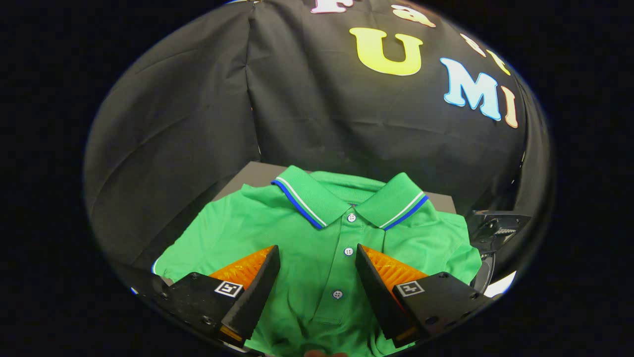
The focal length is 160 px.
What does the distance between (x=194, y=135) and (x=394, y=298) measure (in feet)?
2.295

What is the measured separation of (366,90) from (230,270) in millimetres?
735

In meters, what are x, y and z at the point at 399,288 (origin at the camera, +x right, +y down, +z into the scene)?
(0.043, 0.065, 0.063)

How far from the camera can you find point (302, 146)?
75.3cm

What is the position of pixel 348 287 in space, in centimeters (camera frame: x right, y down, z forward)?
(2.5, 10.4, 11.5)

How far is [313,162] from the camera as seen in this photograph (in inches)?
31.93

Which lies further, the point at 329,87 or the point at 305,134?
the point at 305,134

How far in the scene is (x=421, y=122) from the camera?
0.562 metres

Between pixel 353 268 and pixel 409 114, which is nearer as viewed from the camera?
pixel 353 268

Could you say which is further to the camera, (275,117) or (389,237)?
(275,117)

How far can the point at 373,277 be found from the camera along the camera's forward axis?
0.091 metres

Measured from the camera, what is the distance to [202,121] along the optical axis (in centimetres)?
44.5

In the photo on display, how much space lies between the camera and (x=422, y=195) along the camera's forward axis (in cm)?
14.3

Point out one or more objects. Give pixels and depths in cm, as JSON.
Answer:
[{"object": "green polo shirt", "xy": [247, 233], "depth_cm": 15.7}, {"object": "dark grey table", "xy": [257, 175], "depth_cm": 26.9}, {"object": "booth wall", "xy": [307, 109], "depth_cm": 62.7}]

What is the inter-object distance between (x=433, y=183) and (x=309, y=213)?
32.53 inches

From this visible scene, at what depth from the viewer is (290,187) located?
17.6 centimetres

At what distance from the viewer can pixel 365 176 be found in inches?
31.91

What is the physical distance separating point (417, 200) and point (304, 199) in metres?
0.118
